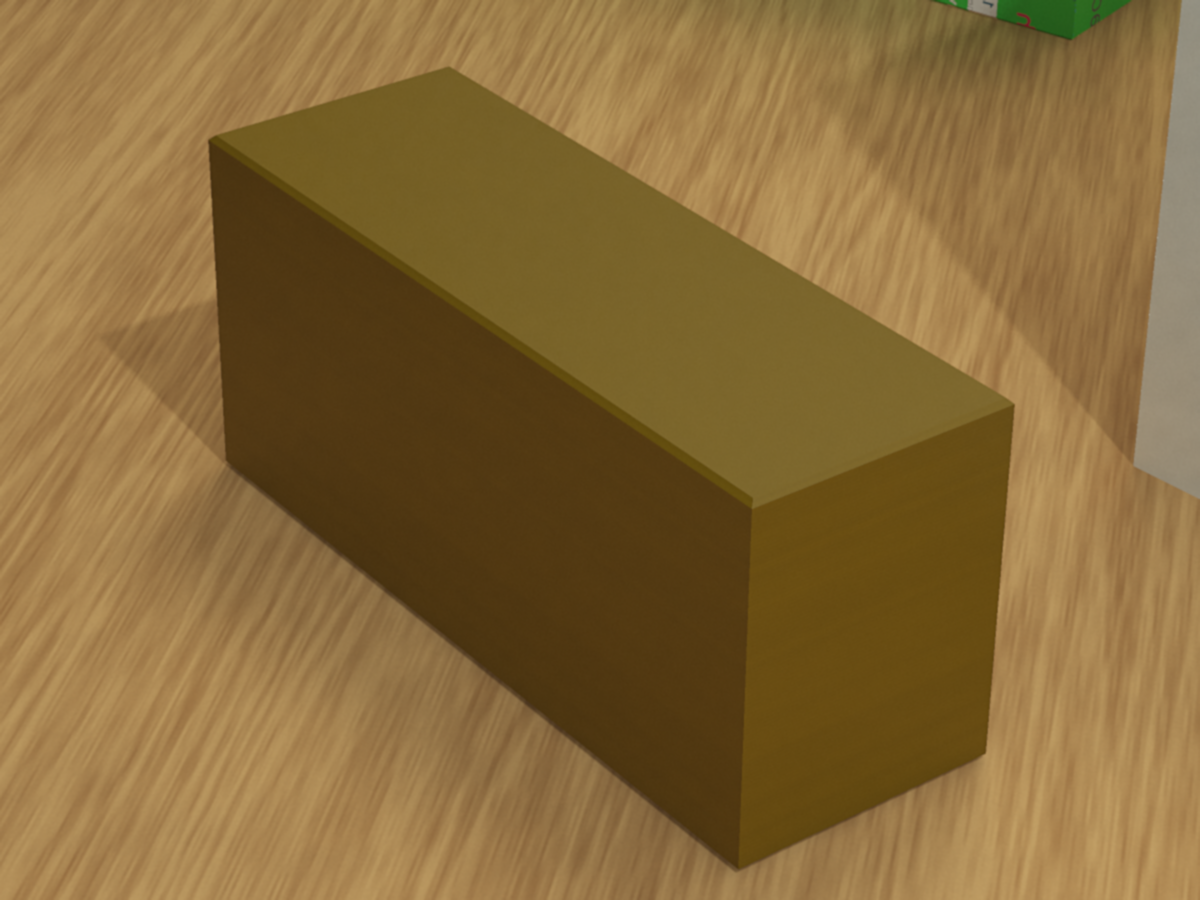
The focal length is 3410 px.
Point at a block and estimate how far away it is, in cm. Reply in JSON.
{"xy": [614, 454], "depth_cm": 46.9}
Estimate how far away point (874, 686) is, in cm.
47.7
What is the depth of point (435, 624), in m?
0.527
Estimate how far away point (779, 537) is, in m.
0.451
